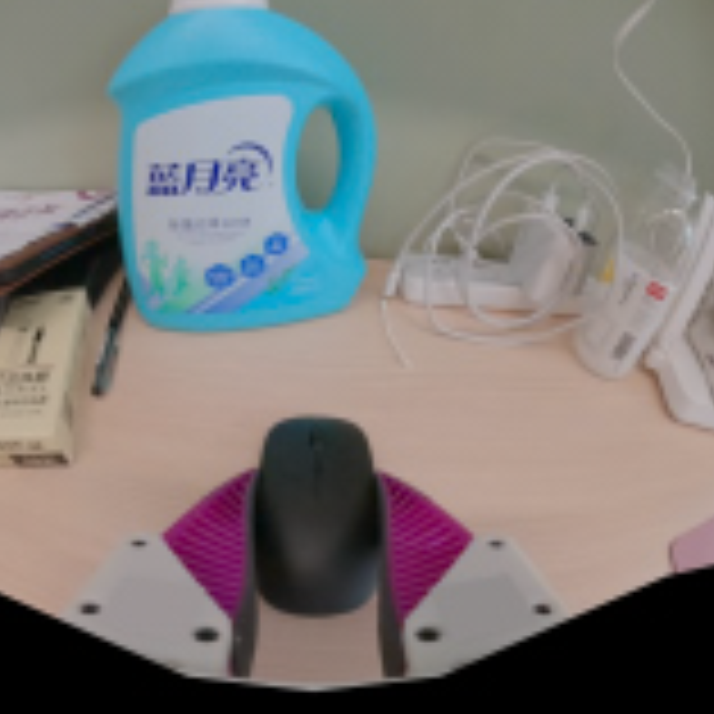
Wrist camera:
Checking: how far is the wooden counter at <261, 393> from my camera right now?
24.6 cm or so.
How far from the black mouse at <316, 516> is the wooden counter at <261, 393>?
Roughly 13.2 cm in a straight line.
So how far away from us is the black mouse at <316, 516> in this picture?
The black mouse at <316, 516> sits about 12.7 cm away.
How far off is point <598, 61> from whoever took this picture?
About 22.6 cm.
